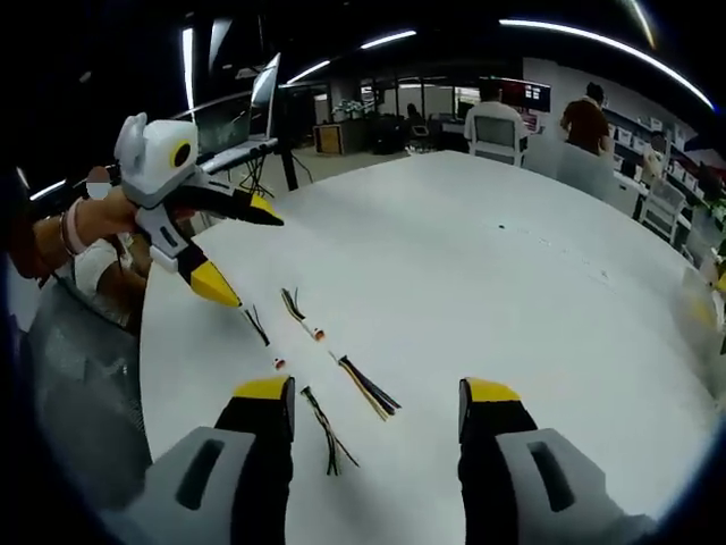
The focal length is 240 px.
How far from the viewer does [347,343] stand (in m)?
0.22

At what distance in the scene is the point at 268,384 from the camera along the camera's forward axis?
93 millimetres

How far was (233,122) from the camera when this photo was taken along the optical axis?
3542mm

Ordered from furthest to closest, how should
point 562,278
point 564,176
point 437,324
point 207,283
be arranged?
point 564,176 → point 562,278 → point 437,324 → point 207,283

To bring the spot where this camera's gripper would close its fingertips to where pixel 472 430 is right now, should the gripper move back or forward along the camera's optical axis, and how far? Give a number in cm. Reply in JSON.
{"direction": "back", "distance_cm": 5.7}

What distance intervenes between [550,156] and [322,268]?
3.23 meters

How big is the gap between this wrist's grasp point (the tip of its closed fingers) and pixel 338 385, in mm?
81

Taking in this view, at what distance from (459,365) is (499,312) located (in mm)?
83

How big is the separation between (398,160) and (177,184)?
0.76 m

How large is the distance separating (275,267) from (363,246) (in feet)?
0.44

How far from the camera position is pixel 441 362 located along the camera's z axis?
7.73 inches

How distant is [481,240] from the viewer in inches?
13.60

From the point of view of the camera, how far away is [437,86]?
3378 millimetres

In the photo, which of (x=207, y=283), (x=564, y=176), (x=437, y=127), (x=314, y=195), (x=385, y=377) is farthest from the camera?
(x=437, y=127)

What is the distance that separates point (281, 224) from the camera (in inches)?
10.18

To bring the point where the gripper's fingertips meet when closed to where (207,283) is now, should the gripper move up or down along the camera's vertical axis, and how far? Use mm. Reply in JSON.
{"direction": "up", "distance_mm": 49}

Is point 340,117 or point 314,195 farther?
point 340,117

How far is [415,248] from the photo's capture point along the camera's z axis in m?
0.34

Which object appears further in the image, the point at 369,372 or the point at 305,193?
the point at 305,193

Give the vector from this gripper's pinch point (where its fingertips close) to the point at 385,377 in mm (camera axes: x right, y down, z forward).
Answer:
(1, 31, 63)

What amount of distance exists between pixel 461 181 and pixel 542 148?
273.9 centimetres

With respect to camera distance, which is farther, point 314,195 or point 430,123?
point 430,123

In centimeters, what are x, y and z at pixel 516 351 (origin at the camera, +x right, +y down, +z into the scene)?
(14.0, 7.3, 19.2)

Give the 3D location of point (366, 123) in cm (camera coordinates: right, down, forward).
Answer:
(-7.6, -305.2, 411.2)

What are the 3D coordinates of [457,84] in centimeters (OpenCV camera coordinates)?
(158.9, -349.3, 313.3)

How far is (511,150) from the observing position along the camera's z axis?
5.364 feet

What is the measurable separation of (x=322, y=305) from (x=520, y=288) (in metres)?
0.24
